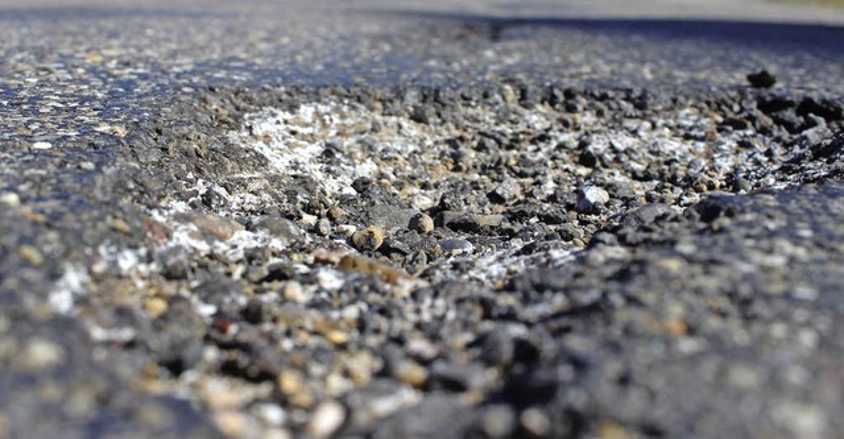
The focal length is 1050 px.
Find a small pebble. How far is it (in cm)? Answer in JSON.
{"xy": [214, 224], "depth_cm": 38.0}
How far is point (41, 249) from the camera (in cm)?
32.0
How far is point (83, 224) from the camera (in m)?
0.34
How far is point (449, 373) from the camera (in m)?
0.30
